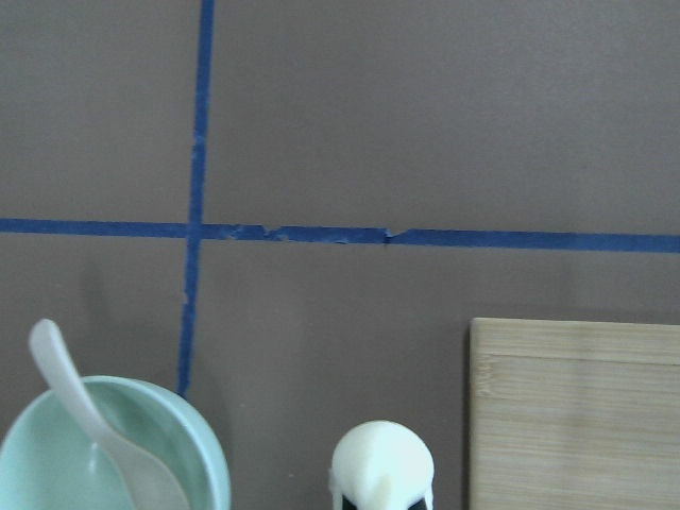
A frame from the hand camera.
- depth of pixel column 105, row 444
Measure in millimetres. Reply in plain English.
- By my estimate, pixel column 105, row 444 is 277 millimeters from the camera.
- Estimate depth: pixel column 573, row 354. Measure in millimetres. Reply in plain English.
- Measured from the camera, pixel column 573, row 354 is 261 millimeters away.
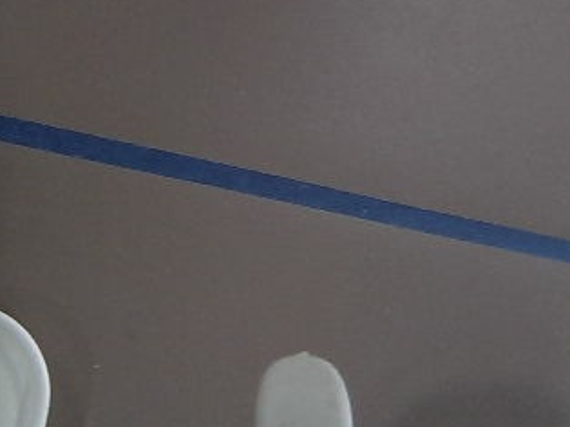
- depth of pixel column 265, row 250
Measure in millimetres. Reply in plain English.
- By my estimate, pixel column 265, row 250 is 336 millimeters from the camera.
- Estimate depth: pixel column 400, row 377. Measure in millimetres. Reply in plain English.
- Measured from the camera, pixel column 400, row 377 is 347 millimeters away.
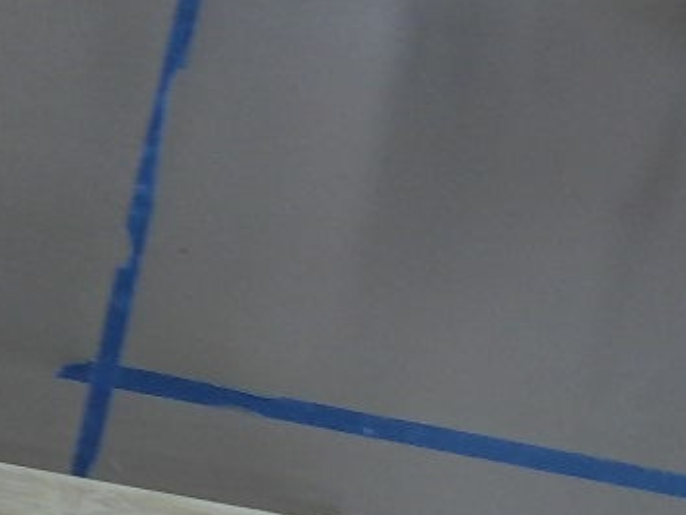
- depth of pixel column 220, row 333
Measure in millimetres. Reply in plain English.
- By my estimate, pixel column 220, row 333 is 376 millimeters from the camera.
- Estimate depth: pixel column 479, row 280. Measure in millimetres. Reply in plain English.
- Measured from the camera, pixel column 479, row 280 is 380 millimeters away.
